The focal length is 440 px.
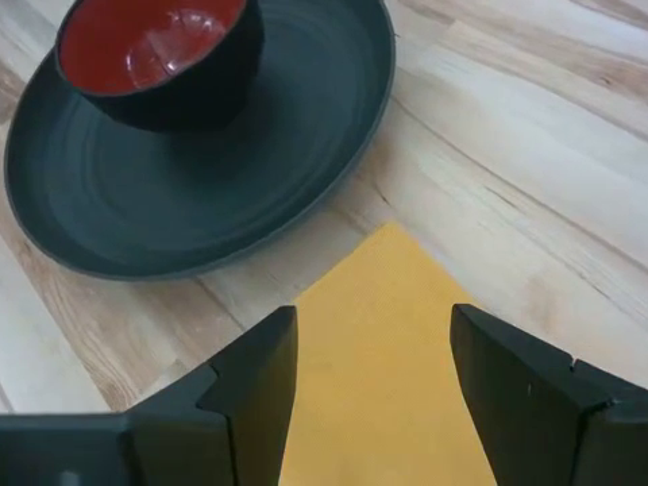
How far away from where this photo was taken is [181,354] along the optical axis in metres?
0.231

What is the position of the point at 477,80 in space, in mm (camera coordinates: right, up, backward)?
(90, 95, -255)

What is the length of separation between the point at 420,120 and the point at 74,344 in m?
0.235

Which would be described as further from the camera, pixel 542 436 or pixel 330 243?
pixel 330 243

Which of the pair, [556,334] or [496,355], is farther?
[556,334]

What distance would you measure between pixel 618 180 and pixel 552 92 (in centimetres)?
6.3

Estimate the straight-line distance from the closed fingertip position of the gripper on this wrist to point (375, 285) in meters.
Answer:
0.097

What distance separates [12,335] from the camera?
263mm

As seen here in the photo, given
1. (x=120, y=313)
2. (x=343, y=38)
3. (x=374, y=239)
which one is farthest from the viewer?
(x=343, y=38)

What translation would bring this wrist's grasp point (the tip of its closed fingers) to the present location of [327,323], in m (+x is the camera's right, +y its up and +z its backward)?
(-0.011, -0.018, -0.092)

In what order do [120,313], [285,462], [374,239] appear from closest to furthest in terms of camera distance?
[285,462], [374,239], [120,313]

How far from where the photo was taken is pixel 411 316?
19.5cm

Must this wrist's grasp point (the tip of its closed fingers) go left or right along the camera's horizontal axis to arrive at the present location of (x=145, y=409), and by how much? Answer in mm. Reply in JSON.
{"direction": "left", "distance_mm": 37}

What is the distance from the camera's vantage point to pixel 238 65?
0.751 feet

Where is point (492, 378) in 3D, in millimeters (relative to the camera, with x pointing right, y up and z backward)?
(32, -26, -82)

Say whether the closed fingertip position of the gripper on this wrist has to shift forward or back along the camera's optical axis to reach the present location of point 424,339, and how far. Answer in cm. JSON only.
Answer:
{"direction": "forward", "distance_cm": 8.1}

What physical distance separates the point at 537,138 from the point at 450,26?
0.100m

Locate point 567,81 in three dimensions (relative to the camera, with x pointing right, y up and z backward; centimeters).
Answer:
(13.6, 9.0, -24.0)

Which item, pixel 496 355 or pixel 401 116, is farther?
pixel 401 116

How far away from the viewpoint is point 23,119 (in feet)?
0.949

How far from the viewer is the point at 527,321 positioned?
7.70 inches

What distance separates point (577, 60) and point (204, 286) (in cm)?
24.5

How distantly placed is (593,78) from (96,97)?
26.3 centimetres

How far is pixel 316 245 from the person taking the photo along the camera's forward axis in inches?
9.33

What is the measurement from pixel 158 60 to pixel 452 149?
0.181m

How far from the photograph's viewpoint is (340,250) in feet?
0.763

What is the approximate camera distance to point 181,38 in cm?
26.7
